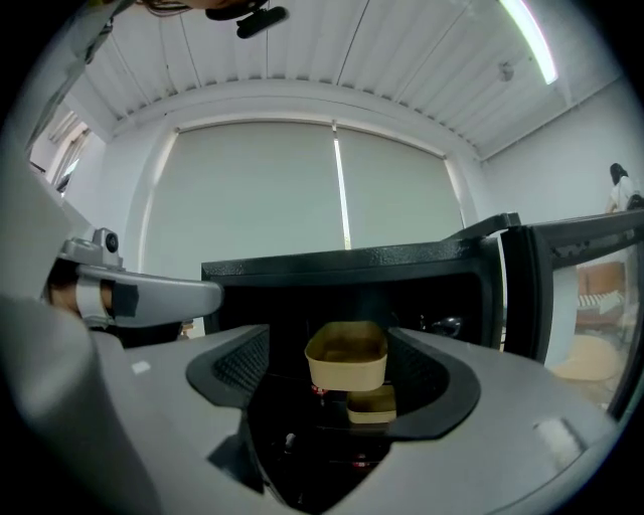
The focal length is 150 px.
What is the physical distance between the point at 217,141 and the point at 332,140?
114.1 cm

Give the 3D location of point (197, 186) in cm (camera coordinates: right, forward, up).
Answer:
(-106.5, 101.4, 58.3)

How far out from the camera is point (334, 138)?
1.343m

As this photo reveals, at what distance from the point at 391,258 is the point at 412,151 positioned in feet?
7.365

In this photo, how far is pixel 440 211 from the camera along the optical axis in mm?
1535

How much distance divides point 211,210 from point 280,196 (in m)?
0.564

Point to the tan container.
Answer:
(346, 354)

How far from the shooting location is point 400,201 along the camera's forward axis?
55.26 inches

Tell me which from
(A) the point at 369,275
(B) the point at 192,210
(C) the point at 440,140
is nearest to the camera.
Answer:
(A) the point at 369,275

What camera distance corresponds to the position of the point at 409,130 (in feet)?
4.657

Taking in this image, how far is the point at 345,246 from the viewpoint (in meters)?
1.214

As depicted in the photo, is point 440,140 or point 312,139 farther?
point 440,140

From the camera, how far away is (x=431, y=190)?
1.547 metres

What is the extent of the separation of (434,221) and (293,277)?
1.890 metres

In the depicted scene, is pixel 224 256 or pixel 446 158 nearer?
pixel 224 256

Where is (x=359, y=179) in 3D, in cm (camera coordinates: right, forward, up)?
(34.7, 133.0, 71.4)

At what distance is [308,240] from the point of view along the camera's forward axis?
115.7 cm

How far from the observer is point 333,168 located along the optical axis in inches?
50.67
